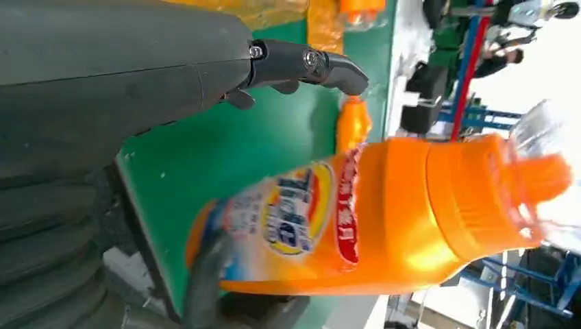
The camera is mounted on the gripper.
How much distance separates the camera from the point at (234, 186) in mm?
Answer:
417 mm
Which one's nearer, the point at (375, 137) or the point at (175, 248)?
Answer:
the point at (175, 248)
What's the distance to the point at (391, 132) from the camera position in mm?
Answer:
972 mm
